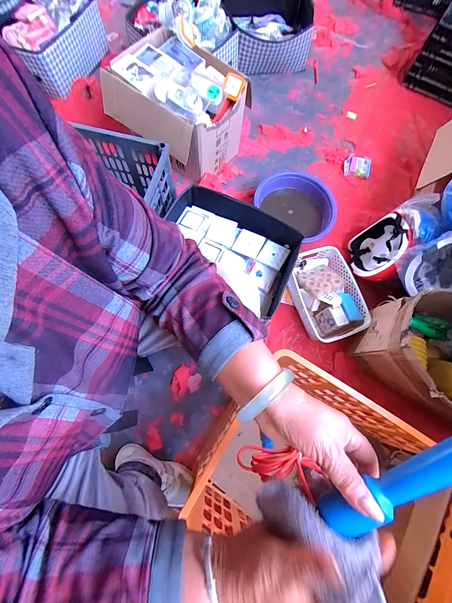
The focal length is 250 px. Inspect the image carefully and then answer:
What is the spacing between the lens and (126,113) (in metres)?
0.872

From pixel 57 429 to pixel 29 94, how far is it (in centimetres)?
26.4

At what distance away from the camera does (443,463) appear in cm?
21.0

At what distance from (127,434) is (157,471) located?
0.489ft

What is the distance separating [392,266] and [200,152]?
0.735 metres

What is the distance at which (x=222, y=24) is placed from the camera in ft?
3.630

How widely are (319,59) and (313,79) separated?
0.271ft

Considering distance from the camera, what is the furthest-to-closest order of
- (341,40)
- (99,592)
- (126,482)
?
(341,40)
(126,482)
(99,592)

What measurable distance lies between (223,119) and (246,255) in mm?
456

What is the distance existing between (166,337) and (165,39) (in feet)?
3.619

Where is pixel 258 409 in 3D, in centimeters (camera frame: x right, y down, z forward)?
(3.1, 10.3, 24.0)

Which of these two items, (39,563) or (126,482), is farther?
(126,482)

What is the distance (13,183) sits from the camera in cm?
15.7

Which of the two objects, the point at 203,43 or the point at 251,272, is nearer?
the point at 251,272

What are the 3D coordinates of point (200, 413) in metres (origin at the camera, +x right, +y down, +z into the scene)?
(-0.077, 0.341, 0.769)

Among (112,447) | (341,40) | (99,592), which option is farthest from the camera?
(341,40)

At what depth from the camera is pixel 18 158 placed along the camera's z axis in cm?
15.5

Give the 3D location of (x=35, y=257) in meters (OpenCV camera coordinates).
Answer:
(-0.134, -0.031, 0.178)

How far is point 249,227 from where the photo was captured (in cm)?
85.5

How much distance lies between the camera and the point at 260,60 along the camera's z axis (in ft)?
4.356

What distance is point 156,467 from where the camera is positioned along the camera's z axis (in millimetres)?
652

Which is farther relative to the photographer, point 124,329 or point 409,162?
point 409,162

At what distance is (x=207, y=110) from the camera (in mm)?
818
